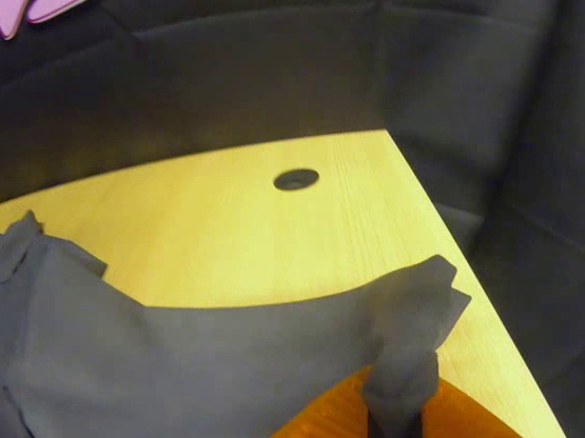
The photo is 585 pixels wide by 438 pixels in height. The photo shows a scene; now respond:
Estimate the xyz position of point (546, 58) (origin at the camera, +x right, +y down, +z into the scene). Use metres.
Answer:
(0.298, -0.241, 0.292)

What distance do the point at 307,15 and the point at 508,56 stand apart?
0.257m

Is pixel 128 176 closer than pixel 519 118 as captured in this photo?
No

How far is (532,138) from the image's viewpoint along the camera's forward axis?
36.4 cm

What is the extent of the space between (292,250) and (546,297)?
43.5cm

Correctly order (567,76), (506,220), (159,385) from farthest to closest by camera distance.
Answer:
(506,220) > (567,76) > (159,385)

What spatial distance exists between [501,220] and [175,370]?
501mm

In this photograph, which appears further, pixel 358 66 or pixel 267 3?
pixel 358 66

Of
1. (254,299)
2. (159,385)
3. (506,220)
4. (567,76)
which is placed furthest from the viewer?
(506,220)

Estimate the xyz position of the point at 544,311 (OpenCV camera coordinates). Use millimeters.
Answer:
(395, 173, 416)

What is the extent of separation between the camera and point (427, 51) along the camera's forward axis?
35.4 centimetres

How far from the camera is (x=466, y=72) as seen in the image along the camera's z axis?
1.176 feet

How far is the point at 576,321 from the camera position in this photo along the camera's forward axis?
1.207ft

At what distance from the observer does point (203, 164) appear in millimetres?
440

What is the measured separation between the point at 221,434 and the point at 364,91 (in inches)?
17.34

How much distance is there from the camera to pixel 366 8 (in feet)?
1.040

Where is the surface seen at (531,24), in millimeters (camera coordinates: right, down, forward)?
(268, -283, 274)

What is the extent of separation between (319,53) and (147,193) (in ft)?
0.936

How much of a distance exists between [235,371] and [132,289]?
0.147 m

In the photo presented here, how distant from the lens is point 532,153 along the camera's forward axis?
1.222 ft

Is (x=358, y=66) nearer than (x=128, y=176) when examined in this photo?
Yes

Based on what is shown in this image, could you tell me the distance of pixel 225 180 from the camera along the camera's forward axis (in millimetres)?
385

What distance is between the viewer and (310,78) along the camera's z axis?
402 mm
